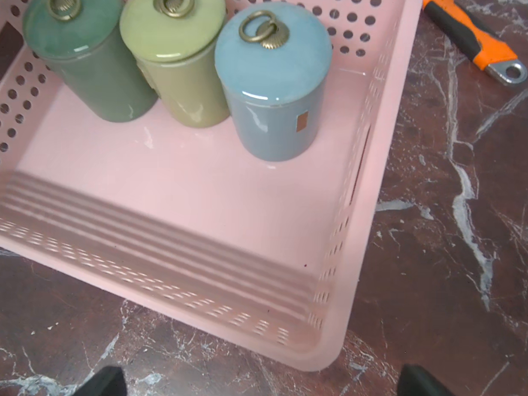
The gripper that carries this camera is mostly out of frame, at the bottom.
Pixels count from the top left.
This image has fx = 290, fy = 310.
| the pink basket at pixel 188,194 separation from fingertips | 0.20 meters |
